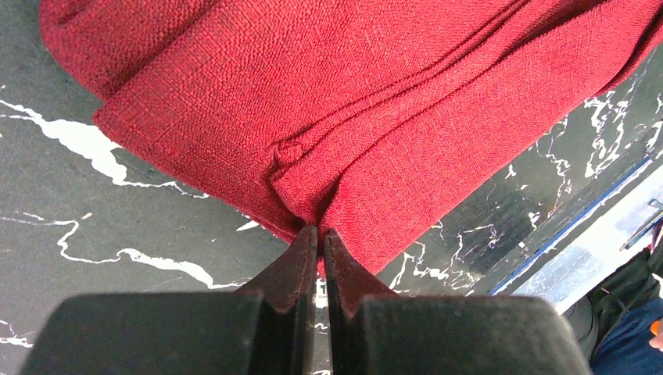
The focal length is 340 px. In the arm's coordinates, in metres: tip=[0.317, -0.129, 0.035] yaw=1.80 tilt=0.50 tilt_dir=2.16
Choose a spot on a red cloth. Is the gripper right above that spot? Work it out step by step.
Red cloth: pixel (337, 111)
Spot straight below the gripper: (302, 204)
Offset right in the image ≈ 0.015 m
Offset up in the image ≈ 0.049 m
Image right, in the arm's axes = (cos(yaw), sin(yaw)) = (cos(1.80), sin(1.80)) = (-0.227, 0.974)
Image up, in the arm's axes = (-sin(yaw), cos(yaw)) = (-0.974, -0.227)
Move = offset right * image right + offset up * image up = 0.015 * (-0.227, 0.974) + 0.049 * (-0.974, -0.227) = (-0.051, 0.003) m
Goal = tip + move = (0.317, -0.129) + (-0.051, 0.003) = (0.266, -0.126) m
Distance to move = sqrt((-0.051)^2 + 0.003^2) = 0.051 m
Lined up (within 0.02 m)? 0.051 >= 0.02, so no
